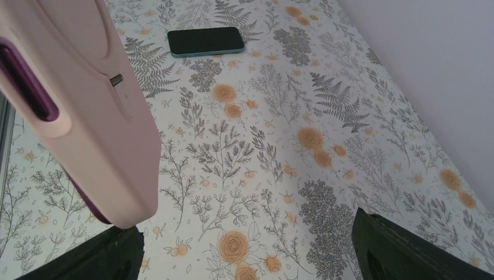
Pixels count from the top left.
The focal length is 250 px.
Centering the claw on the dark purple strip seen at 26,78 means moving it 2.1 inches to the left and 2.4 inches up.
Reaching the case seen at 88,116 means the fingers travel 1.8 inches to the left, 1.9 inches up and 0.4 inches back.
